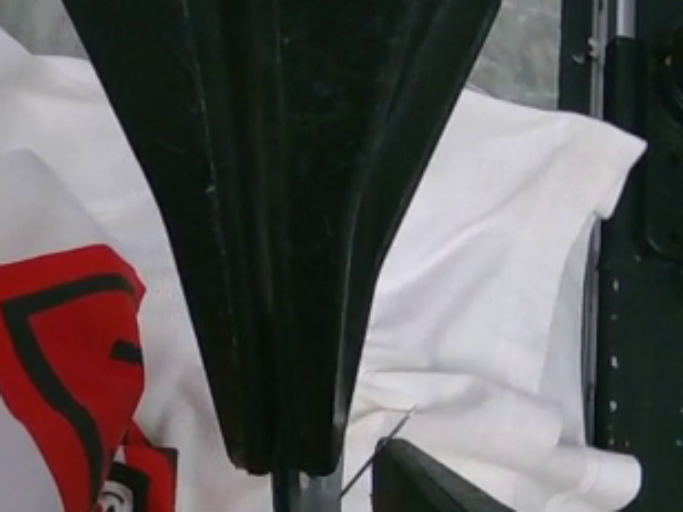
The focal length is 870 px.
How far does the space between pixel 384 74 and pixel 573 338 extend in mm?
356

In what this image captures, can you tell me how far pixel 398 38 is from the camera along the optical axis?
0.275 feet

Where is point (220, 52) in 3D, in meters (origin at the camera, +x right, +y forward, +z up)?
(-0.012, 0.087, 0.020)

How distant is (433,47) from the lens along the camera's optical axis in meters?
0.129

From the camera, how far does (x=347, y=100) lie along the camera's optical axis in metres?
0.087

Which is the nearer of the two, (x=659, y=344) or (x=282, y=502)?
(x=282, y=502)

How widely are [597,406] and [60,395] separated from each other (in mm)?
276

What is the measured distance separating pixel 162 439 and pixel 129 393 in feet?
0.297

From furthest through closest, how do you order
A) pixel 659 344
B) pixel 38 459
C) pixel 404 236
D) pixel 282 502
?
pixel 659 344
pixel 404 236
pixel 38 459
pixel 282 502

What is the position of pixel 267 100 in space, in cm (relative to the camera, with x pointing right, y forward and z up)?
(-0.8, 8.7, 1.5)

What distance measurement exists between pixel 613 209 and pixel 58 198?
26.6 cm

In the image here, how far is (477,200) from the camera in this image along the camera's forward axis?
40.5cm

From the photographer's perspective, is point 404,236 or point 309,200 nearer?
point 309,200

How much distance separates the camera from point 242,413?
110 millimetres

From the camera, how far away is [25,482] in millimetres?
181

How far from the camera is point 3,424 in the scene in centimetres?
20.3

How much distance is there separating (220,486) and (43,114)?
16.2 cm

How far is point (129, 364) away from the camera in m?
0.237

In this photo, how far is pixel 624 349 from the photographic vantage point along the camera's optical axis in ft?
1.388

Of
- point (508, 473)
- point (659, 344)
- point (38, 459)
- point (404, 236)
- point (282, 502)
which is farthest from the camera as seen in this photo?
point (659, 344)

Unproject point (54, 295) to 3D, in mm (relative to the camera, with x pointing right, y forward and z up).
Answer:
(-83, 242, -11)

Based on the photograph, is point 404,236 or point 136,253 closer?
point 136,253

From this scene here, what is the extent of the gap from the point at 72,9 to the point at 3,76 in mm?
275
